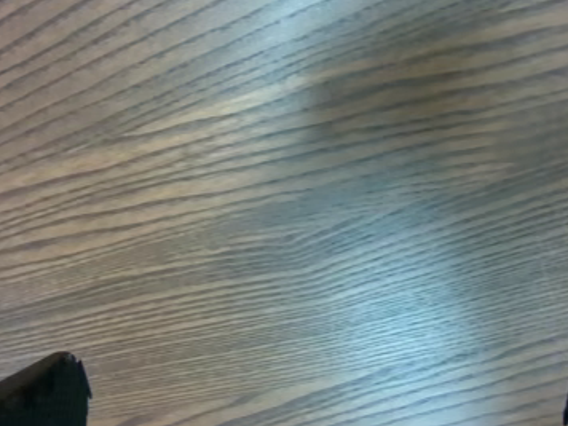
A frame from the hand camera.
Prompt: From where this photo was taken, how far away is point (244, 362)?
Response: ~0.299 m

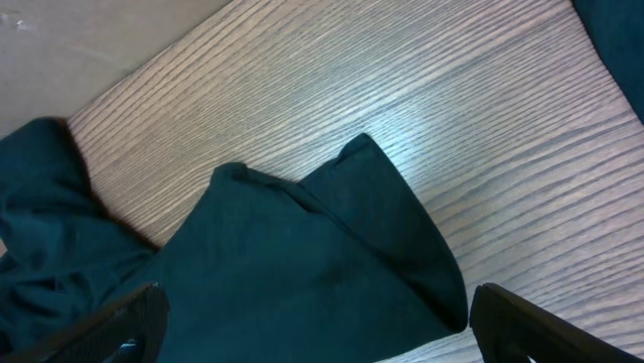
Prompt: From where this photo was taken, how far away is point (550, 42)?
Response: ~0.250 m

